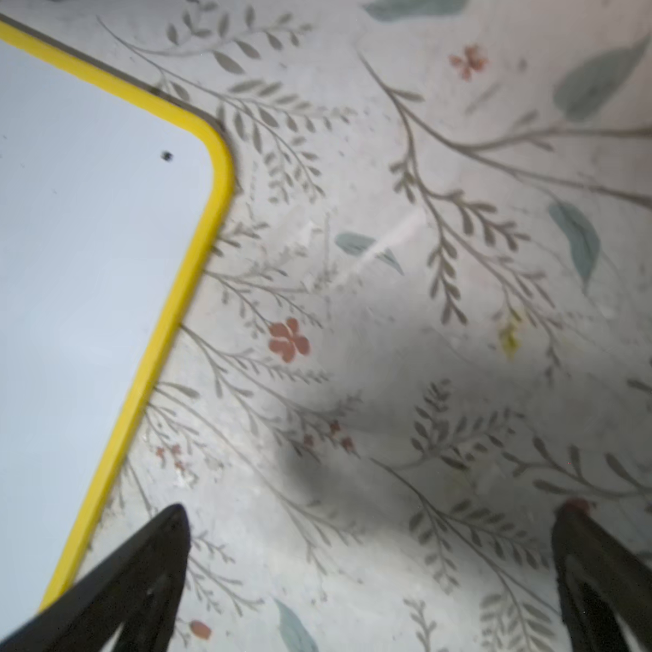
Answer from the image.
To be level with the whiteboard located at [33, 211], the gripper must still advance 8 cm.
With respect to the fingers, the whiteboard is located on the left.
From the hand camera's perspective, the whiteboard is offset from the gripper centerline by 6 cm up.
